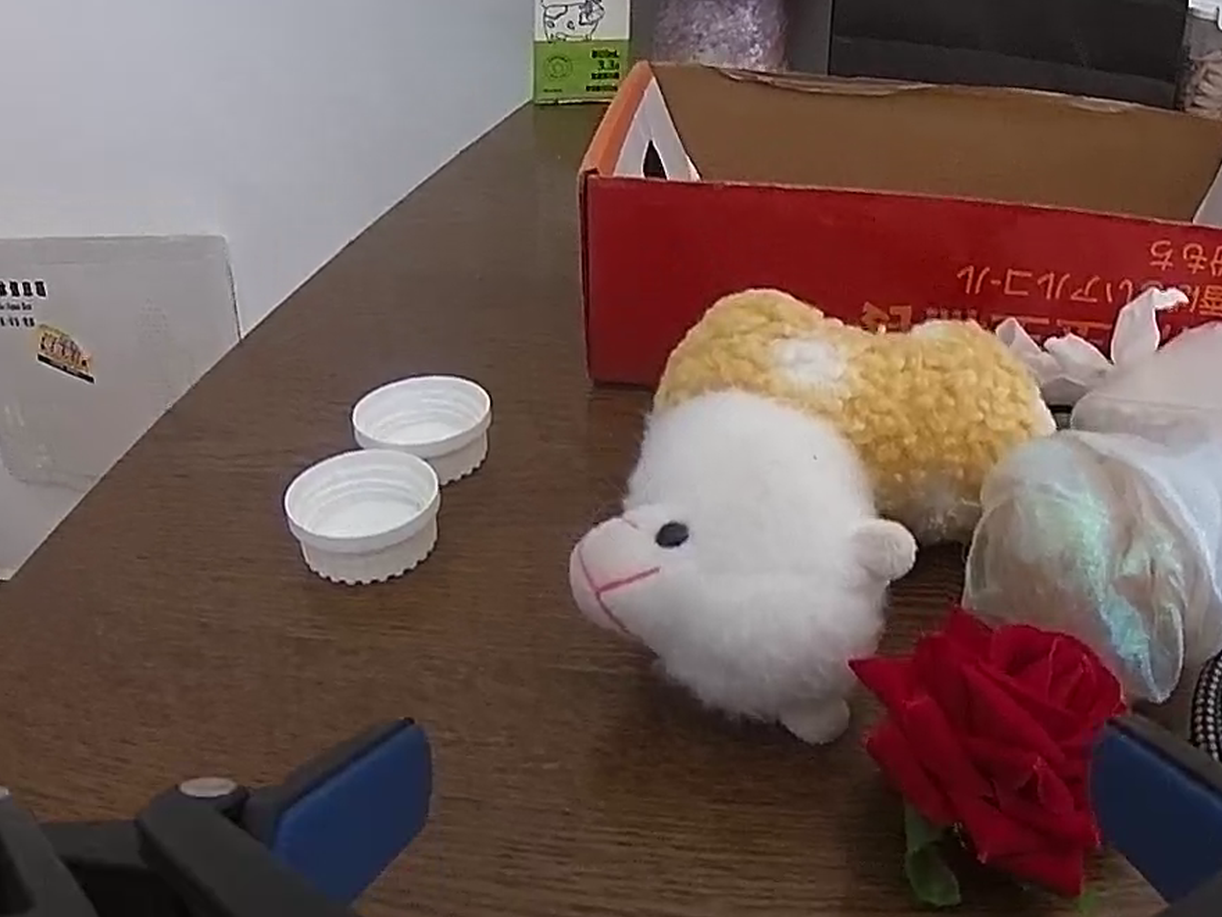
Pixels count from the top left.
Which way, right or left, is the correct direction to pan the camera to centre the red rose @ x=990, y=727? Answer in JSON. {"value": "right"}
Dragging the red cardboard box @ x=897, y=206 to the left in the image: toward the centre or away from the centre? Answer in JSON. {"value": "toward the centre"}
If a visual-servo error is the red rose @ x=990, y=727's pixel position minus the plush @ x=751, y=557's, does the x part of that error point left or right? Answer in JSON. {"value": "right"}
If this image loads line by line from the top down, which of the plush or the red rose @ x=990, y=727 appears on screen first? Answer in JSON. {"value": "the plush"}
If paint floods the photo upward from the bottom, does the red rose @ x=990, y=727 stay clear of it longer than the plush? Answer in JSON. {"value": "no"}
